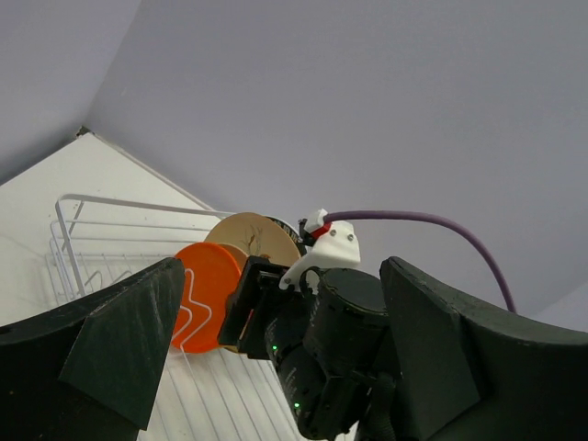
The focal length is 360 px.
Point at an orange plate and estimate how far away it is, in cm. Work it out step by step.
Location: (213, 271)
Opposite edges: (204, 351), (209, 242)
Size in pixels = √((209 - 204)² + (351 - 242)²) = 109 px
Physical size ≈ 14.4 cm
Depth = focal length · physical size / size in pixels = 360 · 14.4 / 109 = 47.6 cm
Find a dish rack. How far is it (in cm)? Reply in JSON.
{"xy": [221, 395], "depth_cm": 49.4}
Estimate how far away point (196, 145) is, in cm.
74.8
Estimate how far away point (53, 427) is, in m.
0.073
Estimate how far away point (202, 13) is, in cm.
61.8
